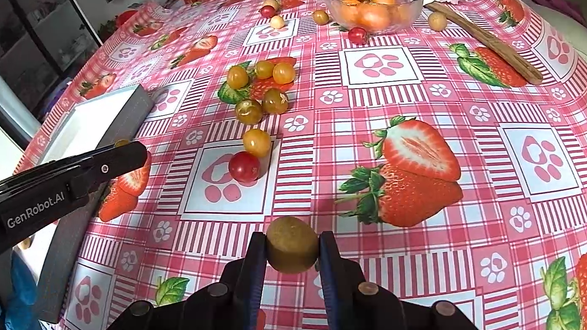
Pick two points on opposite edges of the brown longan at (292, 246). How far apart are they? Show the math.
Physical size ~ 2.6 cm
Endpoints: (291, 216), (294, 274)
Size in pixels = sqrt((294 - 291)**2 + (274 - 216)**2) = 58 px
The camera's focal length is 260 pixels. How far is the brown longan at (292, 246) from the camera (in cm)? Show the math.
Distance from the camera = focal length * physical size / size in pixels = 260 * 2.6 / 58 = 11.7 cm
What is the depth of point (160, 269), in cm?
15.9
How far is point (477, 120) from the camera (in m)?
0.164
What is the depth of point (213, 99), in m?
0.256
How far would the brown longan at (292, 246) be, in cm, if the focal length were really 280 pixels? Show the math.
Distance from the camera = focal length * physical size / size in pixels = 280 * 2.6 / 58 = 12.6 cm
